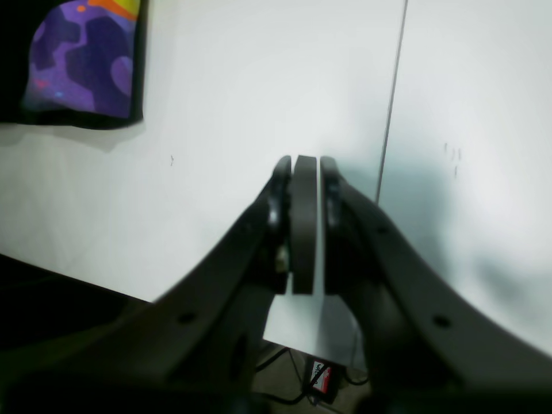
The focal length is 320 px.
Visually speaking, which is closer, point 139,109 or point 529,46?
point 529,46

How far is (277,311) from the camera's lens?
0.186m

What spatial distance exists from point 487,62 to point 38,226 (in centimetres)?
34.1

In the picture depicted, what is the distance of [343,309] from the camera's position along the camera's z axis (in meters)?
0.168

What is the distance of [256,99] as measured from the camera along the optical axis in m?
0.192

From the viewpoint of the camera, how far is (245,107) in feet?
0.642

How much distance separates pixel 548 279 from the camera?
0.128 metres

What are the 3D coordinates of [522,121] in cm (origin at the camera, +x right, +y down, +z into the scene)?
(11.3, -3.9, 13.2)

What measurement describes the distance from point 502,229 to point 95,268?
271 millimetres

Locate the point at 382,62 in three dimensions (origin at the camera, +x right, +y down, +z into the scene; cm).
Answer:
(5.6, -7.6, 15.9)

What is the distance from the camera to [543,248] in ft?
0.422

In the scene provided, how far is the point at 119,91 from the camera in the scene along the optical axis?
221 millimetres

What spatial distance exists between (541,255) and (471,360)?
123 mm

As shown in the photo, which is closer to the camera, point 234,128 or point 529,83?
point 529,83

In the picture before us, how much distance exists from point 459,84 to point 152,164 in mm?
196

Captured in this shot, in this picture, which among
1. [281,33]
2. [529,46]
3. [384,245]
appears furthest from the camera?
[281,33]

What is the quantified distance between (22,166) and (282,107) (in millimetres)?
247

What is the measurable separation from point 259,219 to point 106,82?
0.185 m

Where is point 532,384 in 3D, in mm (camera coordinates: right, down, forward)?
(36, 25, 40)

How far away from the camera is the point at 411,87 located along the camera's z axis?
153 mm

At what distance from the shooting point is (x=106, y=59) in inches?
8.46

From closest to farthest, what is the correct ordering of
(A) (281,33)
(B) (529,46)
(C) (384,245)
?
(C) (384,245) < (B) (529,46) < (A) (281,33)

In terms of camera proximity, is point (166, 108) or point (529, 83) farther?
point (166, 108)
